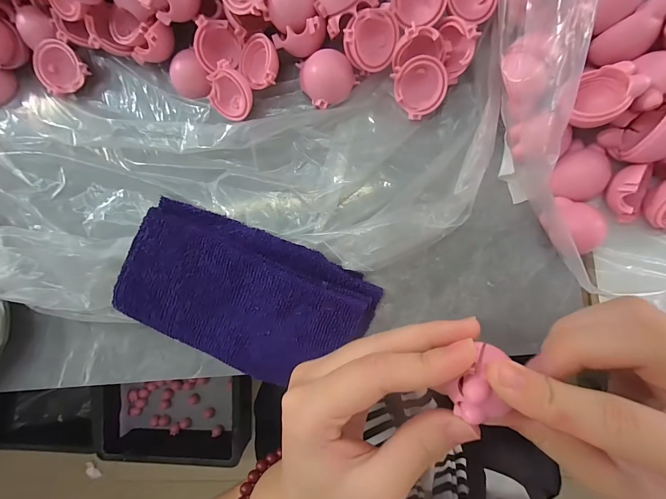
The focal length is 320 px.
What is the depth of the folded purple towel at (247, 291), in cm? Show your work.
Edges: (140, 225), (365, 334)
Real span ≈ 15.3 cm
Span in the image = sqrt((365 - 140)^2 + (334 - 225)^2) = 250 px
Distance from the camera = focal length * real span / span in the image = 320 * 15.3 / 250 = 19.6 cm
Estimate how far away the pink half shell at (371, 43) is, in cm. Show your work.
Edges: (372, 7), (372, 73)
Real span ≈ 3.7 cm
Span in the image = 73 - 7 = 66 px
Distance from the camera = focal length * real span / span in the image = 320 * 3.7 / 66 = 17.9 cm
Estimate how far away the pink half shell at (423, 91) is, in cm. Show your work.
Edges: (420, 54), (420, 119)
Real span ≈ 3.7 cm
Span in the image = 119 - 54 = 65 px
Distance from the camera = focal length * real span / span in the image = 320 * 3.7 / 65 = 18.2 cm
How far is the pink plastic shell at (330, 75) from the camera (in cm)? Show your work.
Edges: (325, 48), (325, 108)
Real span ≈ 3.6 cm
Span in the image = 108 - 48 = 60 px
Distance from the camera = focal length * real span / span in the image = 320 * 3.6 / 60 = 19.2 cm
